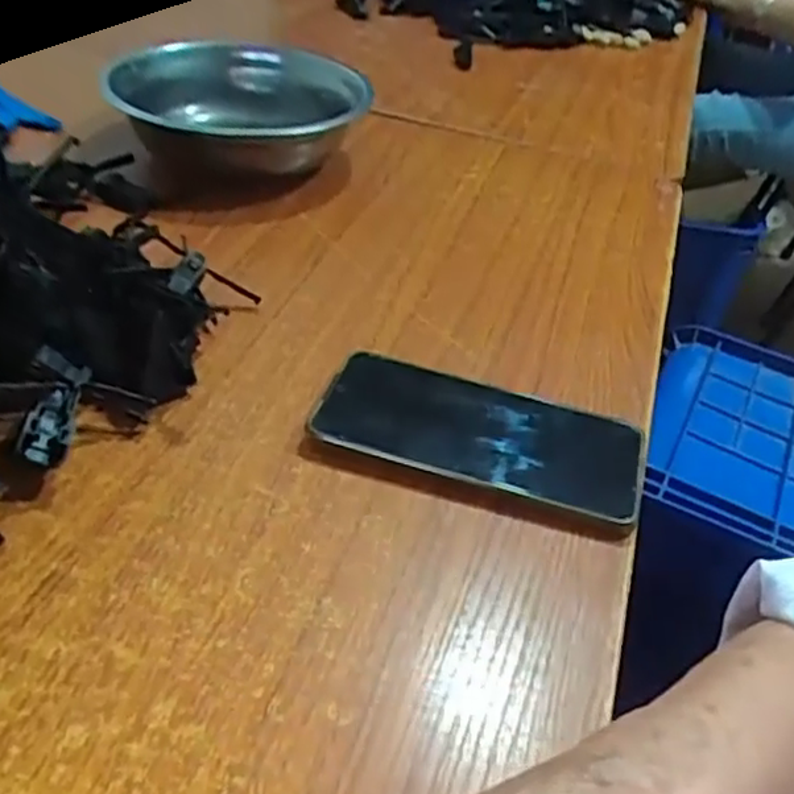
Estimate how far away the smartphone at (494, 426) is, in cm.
42.3
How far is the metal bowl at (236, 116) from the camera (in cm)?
68.0
